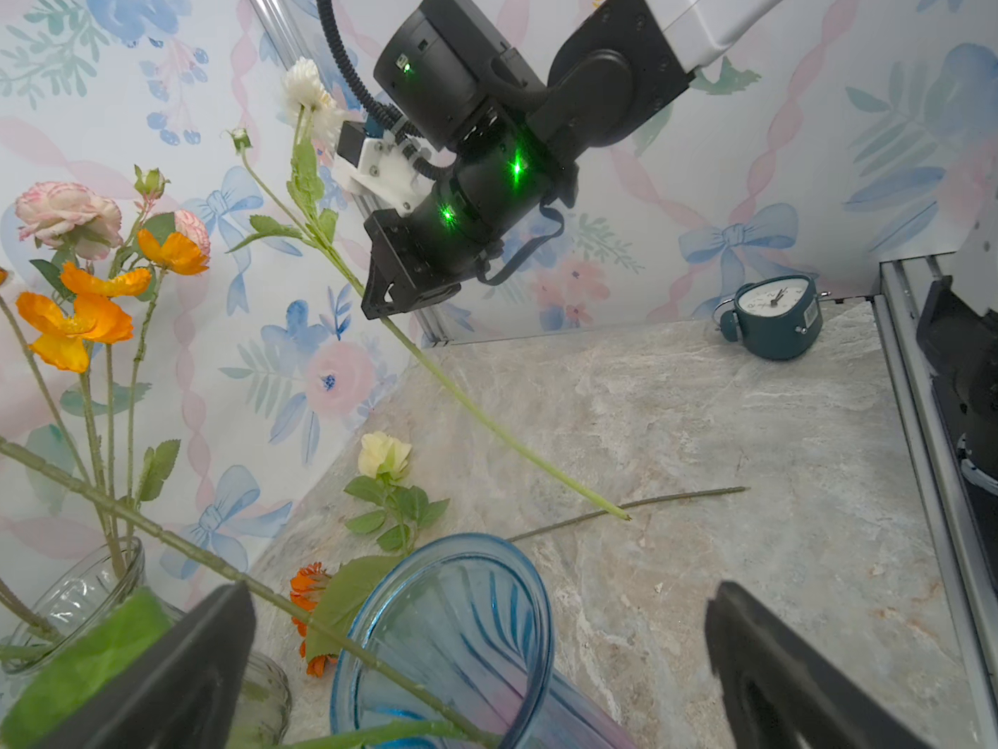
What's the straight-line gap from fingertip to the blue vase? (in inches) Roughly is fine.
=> 6 in.
